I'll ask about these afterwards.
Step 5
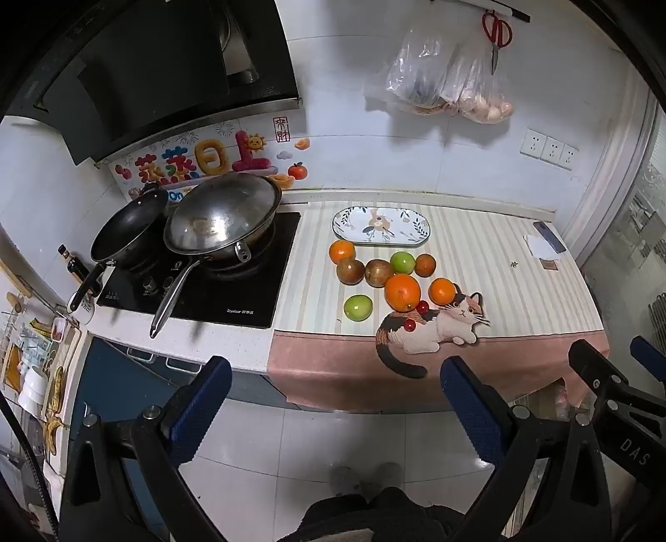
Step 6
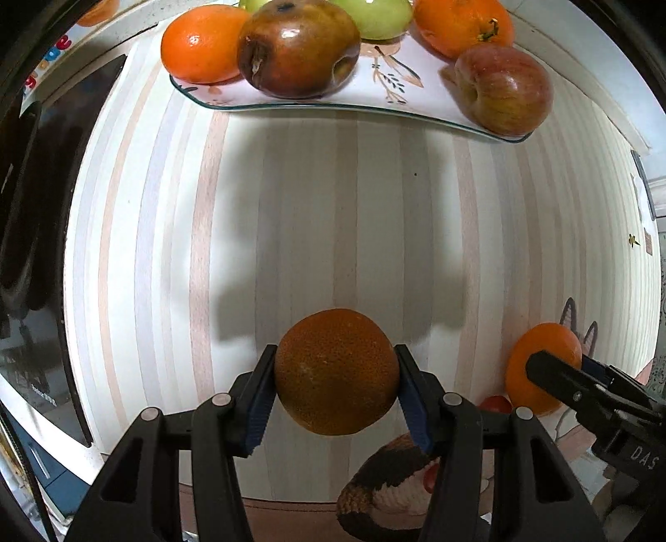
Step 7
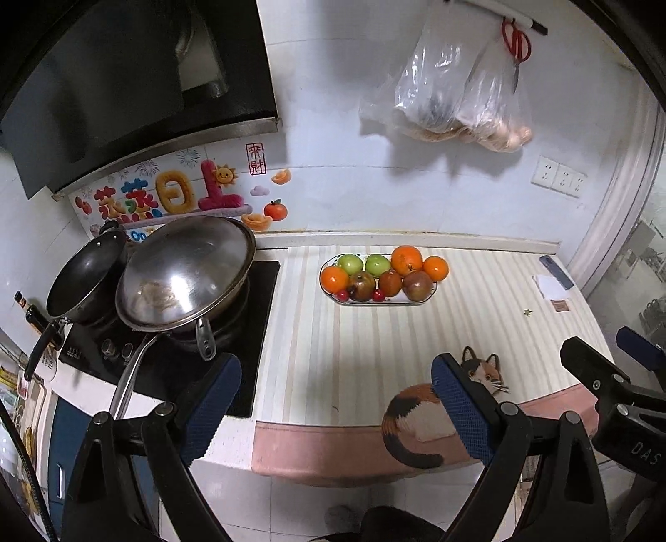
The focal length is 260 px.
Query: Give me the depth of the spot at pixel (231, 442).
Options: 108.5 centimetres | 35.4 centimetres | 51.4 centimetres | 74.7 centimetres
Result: 35.4 centimetres
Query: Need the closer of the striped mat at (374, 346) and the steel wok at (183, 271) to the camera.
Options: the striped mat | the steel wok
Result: the steel wok
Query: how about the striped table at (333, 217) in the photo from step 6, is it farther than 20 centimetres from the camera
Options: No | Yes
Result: No
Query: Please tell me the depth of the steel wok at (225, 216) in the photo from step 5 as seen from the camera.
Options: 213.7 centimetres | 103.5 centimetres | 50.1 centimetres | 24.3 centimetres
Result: 50.1 centimetres
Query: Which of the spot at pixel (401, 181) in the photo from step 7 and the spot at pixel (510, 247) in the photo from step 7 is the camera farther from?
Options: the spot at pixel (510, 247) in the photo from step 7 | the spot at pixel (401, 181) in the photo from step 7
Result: the spot at pixel (510, 247) in the photo from step 7
